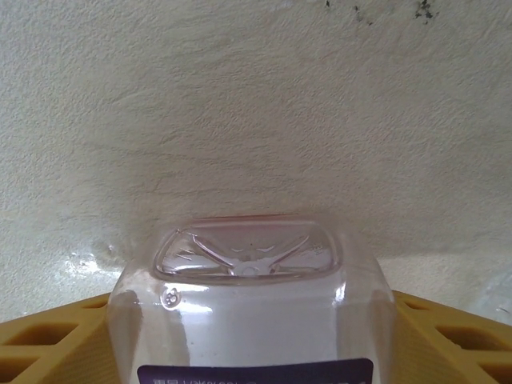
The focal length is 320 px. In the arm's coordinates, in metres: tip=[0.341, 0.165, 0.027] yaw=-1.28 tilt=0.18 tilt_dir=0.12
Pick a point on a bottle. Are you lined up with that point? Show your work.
Bottle: pixel (249, 321)
Going straight down, the gripper lands at: (256, 303)
Offset right in the image ≈ -0.002 m
Offset up in the image ≈ 0.010 m (measured in the arm's xy plane; from this camera angle, the point appears below the landing spot)
Image right, in the arm's axes = (cos(yaw), sin(yaw)) = (cos(-1.28), sin(-1.28)) = (0.287, -0.958)
Image up, in the arm's axes = (-sin(yaw), cos(yaw)) = (0.958, 0.287)
Move = offset right × image right + offset up × image up = -0.002 × (0.287, -0.958) + 0.010 × (0.958, 0.287) = (0.009, 0.005) m
Target = tip + move = (0.341, 0.165) + (0.009, 0.005) = (0.350, 0.170) m
Distance to move = √(0.009² + 0.005²) = 0.010 m
Lined up (within 0.02 m)? 0.010 < 0.02, so yes
